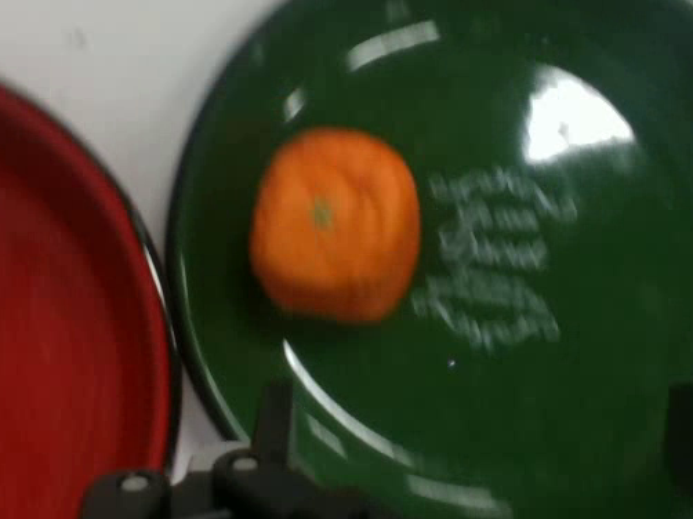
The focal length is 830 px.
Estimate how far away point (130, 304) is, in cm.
29.7
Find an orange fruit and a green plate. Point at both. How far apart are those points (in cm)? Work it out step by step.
Orange fruit: at (337, 225), depth ≈ 26.6 cm
Green plate: at (641, 363), depth ≈ 30.4 cm
Difference in the image plane ≈ 12.0 cm
Depth difference = 30.4 - 26.6 = 3.8 cm
Total distance = sqrt(difference in the image plane^2 + depth difference^2) = sqrt(12.0^2 + 3.8^2) = 12.6 cm
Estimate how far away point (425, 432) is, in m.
0.304
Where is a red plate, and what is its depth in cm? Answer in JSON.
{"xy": [21, 378], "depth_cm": 31.3}
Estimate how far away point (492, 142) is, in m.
0.319
